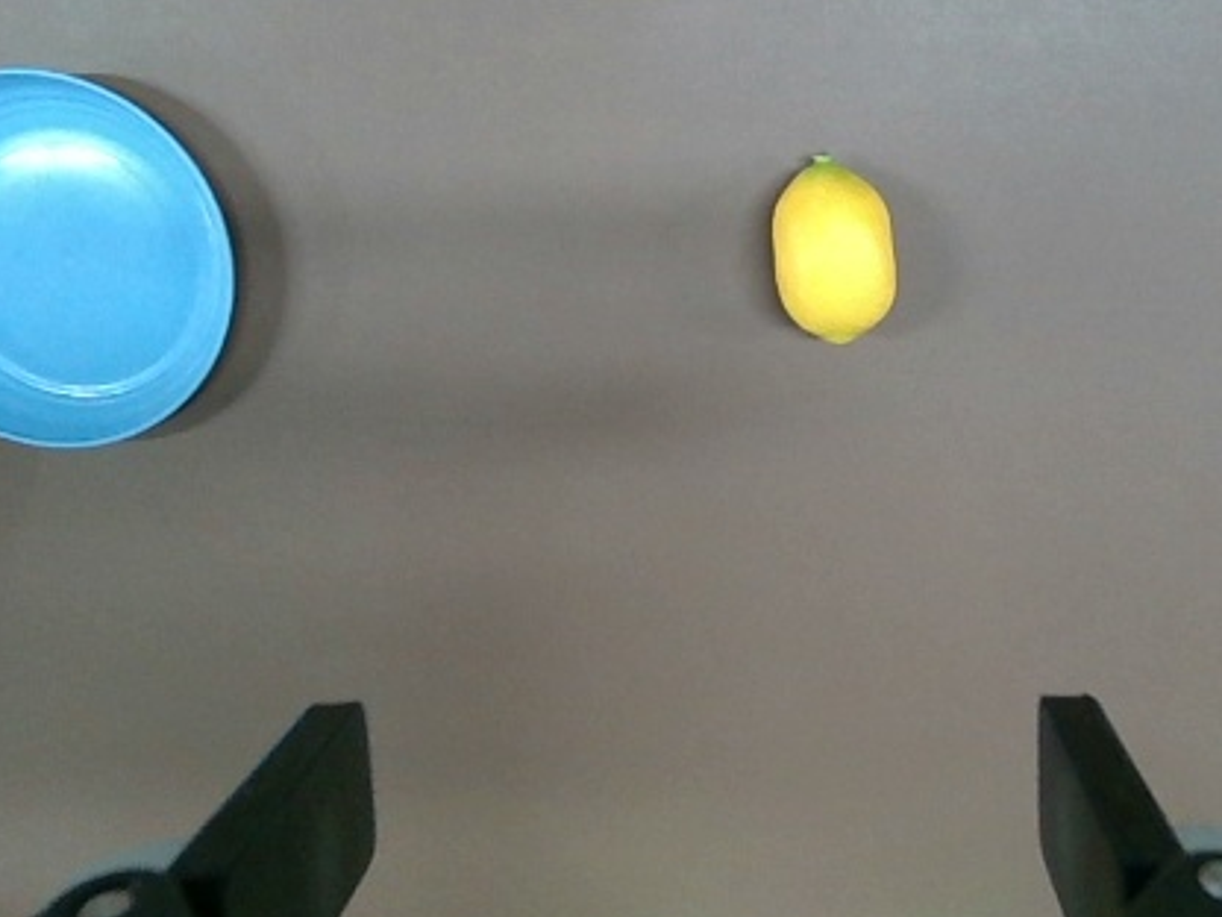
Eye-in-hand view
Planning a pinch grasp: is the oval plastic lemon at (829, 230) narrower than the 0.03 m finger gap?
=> Nope.
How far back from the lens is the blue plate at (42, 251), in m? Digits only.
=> 0.601
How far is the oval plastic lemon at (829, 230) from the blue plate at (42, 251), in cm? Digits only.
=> 42.2
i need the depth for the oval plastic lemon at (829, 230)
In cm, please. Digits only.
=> 53.6
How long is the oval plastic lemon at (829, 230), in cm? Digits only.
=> 8.7
